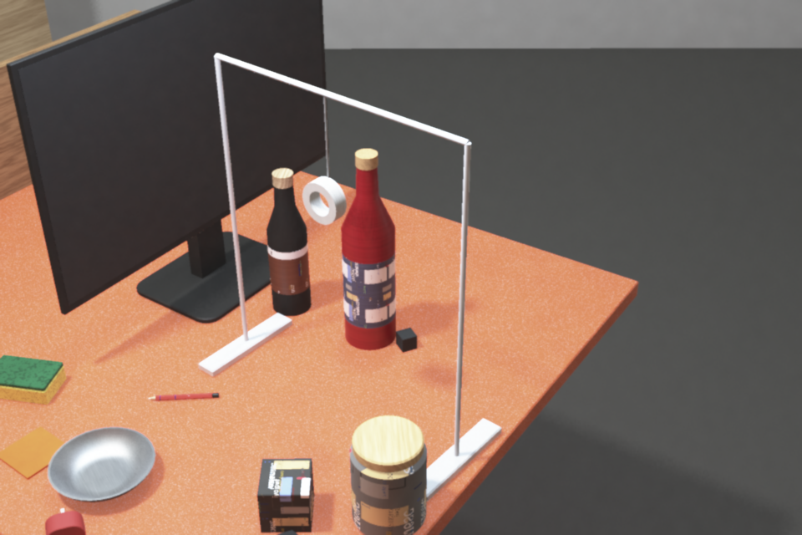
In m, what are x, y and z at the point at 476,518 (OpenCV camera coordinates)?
(0.164, 0.544, 2.274)

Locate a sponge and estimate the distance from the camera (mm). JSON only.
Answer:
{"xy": [30, 379], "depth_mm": 1430}

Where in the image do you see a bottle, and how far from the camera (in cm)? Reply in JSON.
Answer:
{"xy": [287, 250], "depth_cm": 153.8}

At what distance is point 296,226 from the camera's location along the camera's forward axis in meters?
1.529

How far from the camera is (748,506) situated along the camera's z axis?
2303 millimetres

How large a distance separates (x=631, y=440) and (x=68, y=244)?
152.9 centimetres

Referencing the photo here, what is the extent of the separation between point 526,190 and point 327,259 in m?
1.859

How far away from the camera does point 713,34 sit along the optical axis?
4525 mm

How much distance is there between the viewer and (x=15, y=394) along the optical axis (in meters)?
1.431

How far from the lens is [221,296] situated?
1.631m

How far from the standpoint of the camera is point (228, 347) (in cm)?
151.9

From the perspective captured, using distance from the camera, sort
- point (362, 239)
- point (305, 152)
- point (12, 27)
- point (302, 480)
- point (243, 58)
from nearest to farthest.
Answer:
1. point (302, 480)
2. point (362, 239)
3. point (243, 58)
4. point (305, 152)
5. point (12, 27)

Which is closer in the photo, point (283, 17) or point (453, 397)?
point (453, 397)

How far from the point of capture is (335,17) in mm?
4483

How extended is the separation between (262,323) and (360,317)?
163 millimetres

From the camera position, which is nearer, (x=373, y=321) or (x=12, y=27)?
(x=373, y=321)

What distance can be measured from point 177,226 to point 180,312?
13.4 centimetres

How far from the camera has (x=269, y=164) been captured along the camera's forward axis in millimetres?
1707

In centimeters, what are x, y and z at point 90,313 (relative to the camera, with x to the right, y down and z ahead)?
(-47.6, 7.1, 161.0)
